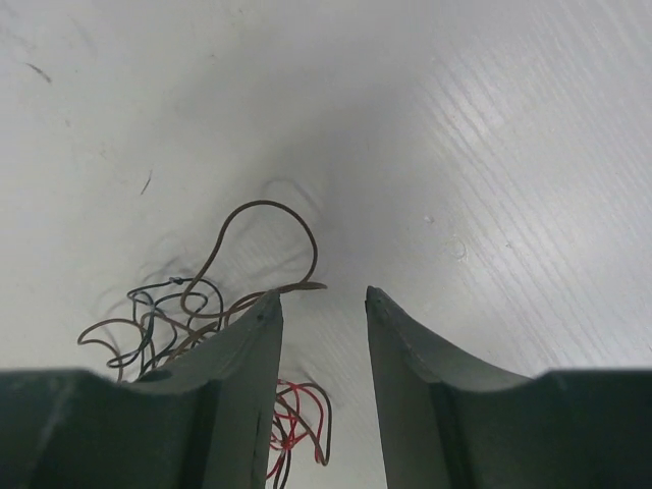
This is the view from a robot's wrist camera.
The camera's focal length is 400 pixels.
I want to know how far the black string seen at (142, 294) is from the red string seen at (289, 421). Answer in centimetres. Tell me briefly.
Roughly 11 cm in a straight line.
